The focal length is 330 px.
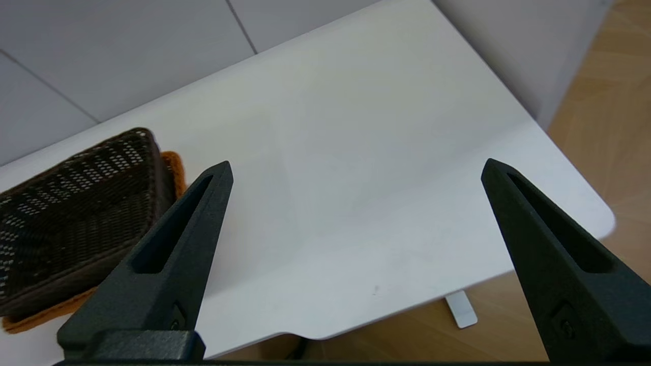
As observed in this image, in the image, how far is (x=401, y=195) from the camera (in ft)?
1.571

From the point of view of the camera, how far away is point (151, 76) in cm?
69.5

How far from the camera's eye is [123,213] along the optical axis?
546 millimetres

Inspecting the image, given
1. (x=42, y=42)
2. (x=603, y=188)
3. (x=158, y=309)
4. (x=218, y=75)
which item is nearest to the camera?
(x=158, y=309)

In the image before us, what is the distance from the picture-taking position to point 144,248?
0.083 m

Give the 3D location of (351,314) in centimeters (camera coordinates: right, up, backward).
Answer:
(3.1, -16.4, -41.4)

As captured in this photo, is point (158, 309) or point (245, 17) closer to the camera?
point (158, 309)

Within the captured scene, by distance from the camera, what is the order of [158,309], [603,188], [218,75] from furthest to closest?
[603,188], [218,75], [158,309]

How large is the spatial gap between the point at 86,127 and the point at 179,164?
413 mm

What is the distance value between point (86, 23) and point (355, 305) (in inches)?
25.95

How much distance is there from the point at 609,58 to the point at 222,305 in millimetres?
1661

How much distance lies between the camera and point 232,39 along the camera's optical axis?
2.232 ft

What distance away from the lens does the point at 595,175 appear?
1090 millimetres

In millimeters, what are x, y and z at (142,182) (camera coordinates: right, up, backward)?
(-307, 4, -545)

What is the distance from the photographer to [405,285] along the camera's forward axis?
415 mm

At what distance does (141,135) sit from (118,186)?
0.117 meters

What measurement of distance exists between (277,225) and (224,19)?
0.430 meters

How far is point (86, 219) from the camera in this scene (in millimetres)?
558

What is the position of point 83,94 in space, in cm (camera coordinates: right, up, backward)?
(-50.9, 19.1, -68.3)

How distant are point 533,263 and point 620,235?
1235 mm

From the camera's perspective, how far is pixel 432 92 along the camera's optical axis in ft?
1.839

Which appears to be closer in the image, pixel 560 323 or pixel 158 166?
pixel 560 323

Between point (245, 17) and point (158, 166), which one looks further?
point (245, 17)
